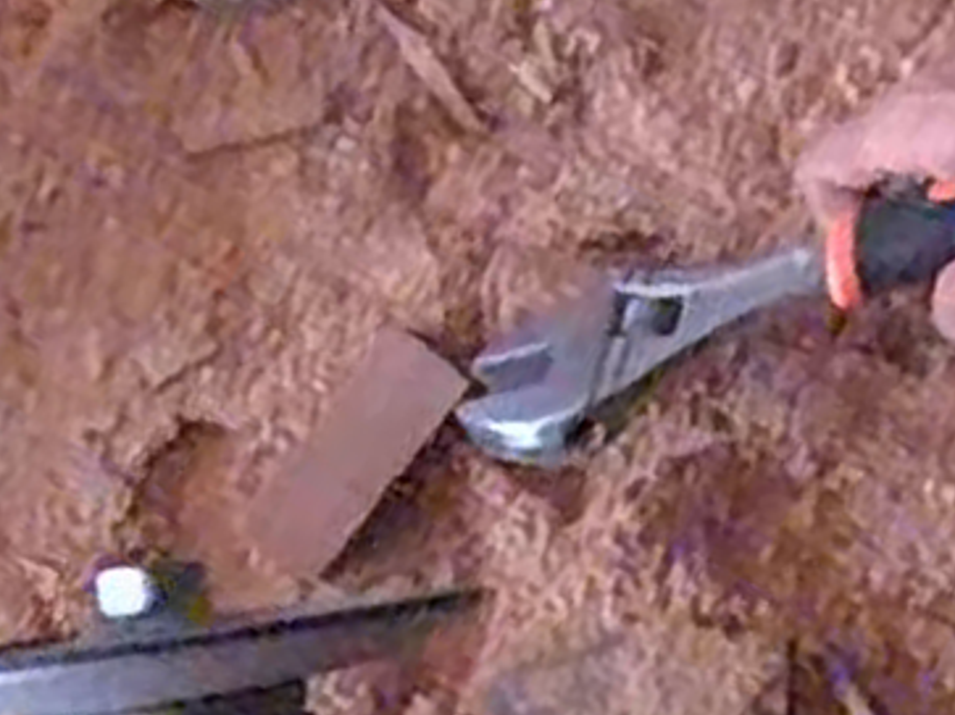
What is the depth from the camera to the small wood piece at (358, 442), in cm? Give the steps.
Edges: (435, 350), (264, 571)
Physical size parallel to the image plane ≈ 7.9 cm
Size in the image = √((435 − 264)² + (571 − 350)²) = 279 px
Focal length ≈ 1890 px
Distance = focal length × physical size ÷ size in the image = 1890 × 7.9 ÷ 279 = 53.5 cm
